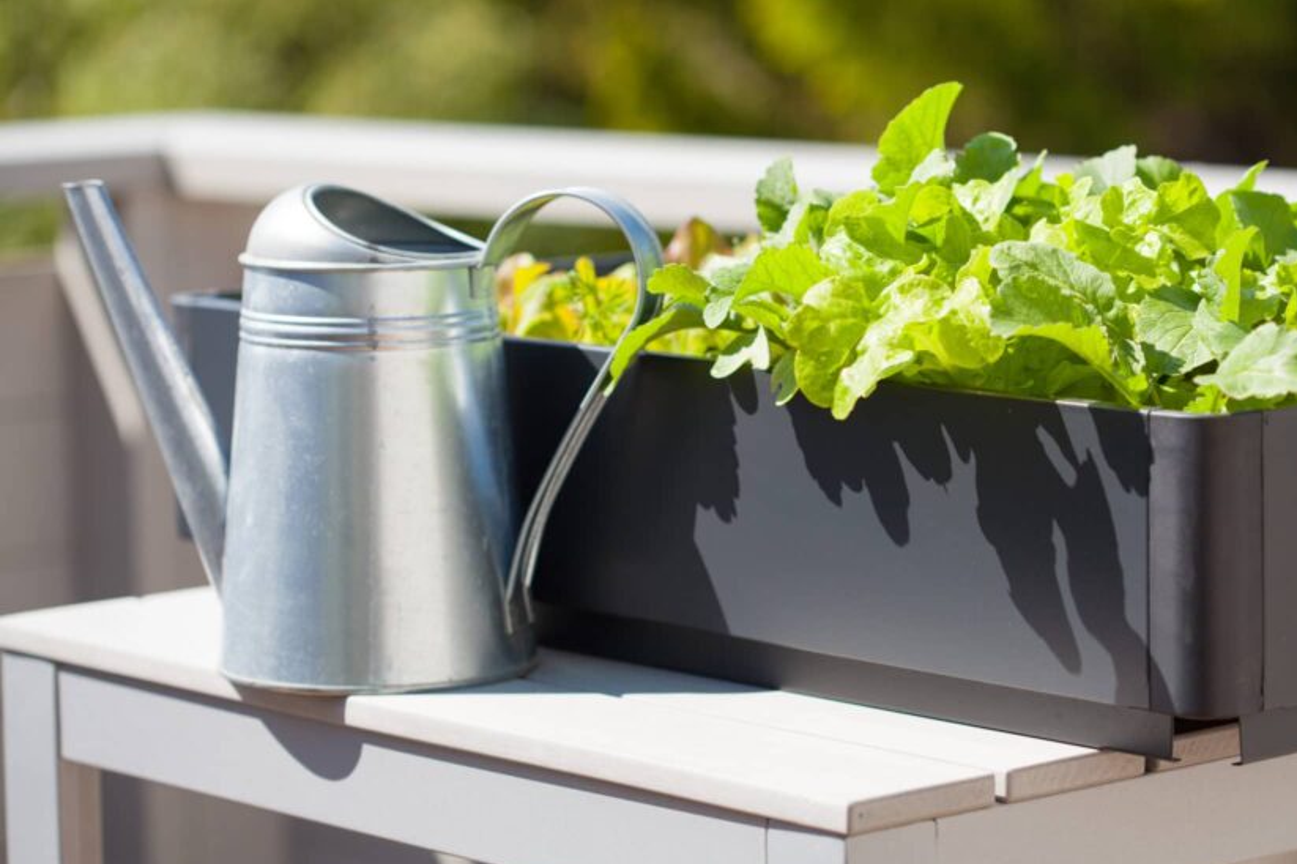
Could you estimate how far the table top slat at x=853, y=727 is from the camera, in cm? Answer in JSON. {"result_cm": 178.5}
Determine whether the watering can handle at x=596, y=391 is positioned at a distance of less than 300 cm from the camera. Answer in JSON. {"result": true}
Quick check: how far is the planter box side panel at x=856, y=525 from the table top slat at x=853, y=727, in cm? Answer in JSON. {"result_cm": 9.8}
